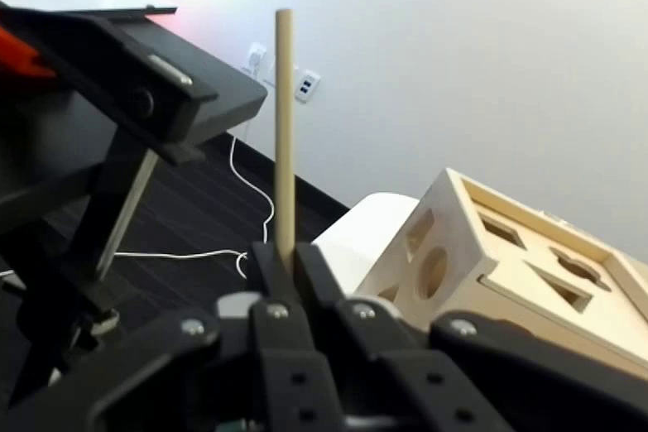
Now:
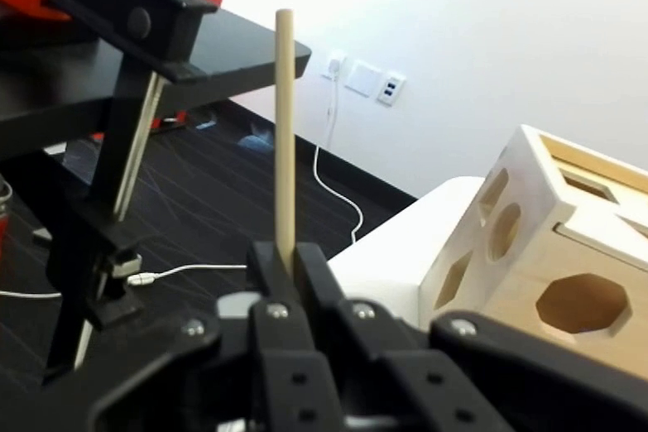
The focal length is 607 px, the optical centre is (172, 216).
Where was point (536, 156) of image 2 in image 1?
[460, 202]
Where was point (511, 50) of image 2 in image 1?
[418, 59]
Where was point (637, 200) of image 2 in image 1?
[540, 244]
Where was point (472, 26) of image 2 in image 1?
[384, 34]
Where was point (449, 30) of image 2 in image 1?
[364, 35]
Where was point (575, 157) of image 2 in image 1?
[490, 201]
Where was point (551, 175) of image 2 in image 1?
[474, 223]
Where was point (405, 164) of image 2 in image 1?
[320, 162]
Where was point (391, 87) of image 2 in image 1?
[306, 85]
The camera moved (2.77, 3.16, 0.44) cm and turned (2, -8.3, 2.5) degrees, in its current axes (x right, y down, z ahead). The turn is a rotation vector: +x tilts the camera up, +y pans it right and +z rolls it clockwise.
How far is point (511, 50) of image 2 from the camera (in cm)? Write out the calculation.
Same point in image 1: (418, 59)
Lens distortion: small
With the camera's turn undone = (418, 59) rotated by (-2, 8.3, -2.5) degrees = (517, 58)
Disparity in y = 58 - 50 = 8 px, too small to triangulate
Depth ≈ 247.0 cm
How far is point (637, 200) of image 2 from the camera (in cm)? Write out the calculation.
Same point in image 1: (540, 244)
Lens distortion: small
With the camera's turn undone = (540, 244) rotated by (-2, 8.3, -2.5) degrees = (675, 250)
Disparity in y = 250 - 200 = 50 px
Pixels from centre = 250 - 216 = 34 px
Depth = (focal length × move down - pixels from centre × move ahead) / disparity = (607 × 3.16 - 34 × 0.44) / 50 = (1918.12 - 14.96) / 50 = 1903.16 / 50 = 38.1 cm
